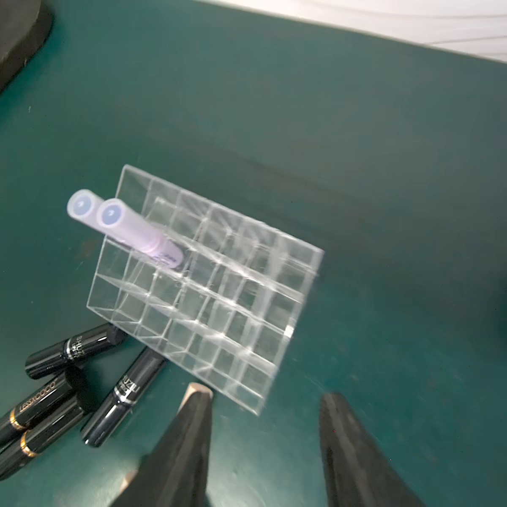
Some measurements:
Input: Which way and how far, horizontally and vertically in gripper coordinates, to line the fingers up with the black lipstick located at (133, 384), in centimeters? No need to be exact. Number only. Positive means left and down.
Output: (+10, +9)
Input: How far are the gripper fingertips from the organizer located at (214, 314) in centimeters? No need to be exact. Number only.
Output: 14
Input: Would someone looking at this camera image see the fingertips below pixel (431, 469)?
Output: no
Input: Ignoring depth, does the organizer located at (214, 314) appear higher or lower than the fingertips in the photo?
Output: higher
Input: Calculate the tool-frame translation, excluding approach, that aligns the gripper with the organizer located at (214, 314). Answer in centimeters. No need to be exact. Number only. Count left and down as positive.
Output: (+4, +6)
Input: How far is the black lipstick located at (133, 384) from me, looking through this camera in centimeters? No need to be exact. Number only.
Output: 21
